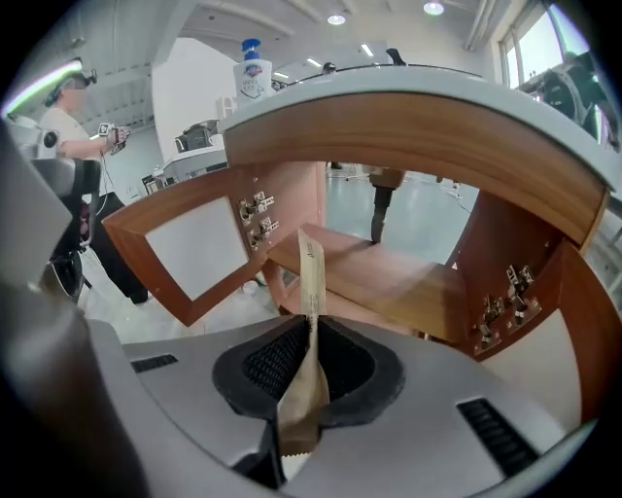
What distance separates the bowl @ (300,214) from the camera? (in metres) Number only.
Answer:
Can't see any bowl.
How far does the camera sit from point (196,189)? (in metres) Number only.
Answer:
0.206
